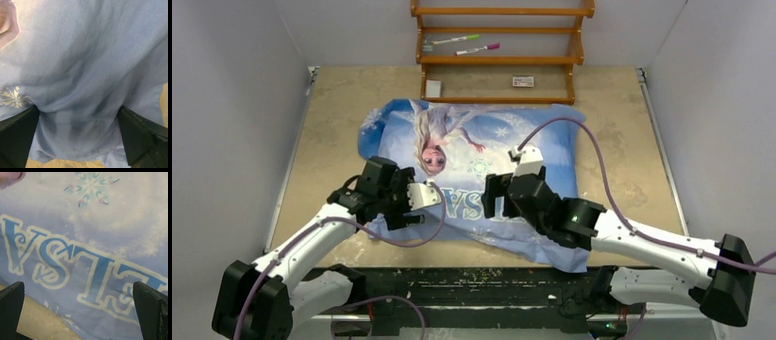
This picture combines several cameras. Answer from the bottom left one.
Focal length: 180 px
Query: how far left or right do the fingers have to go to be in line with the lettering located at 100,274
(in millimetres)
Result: Right: 27 mm.
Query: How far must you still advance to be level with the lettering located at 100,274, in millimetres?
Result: ~54 mm.
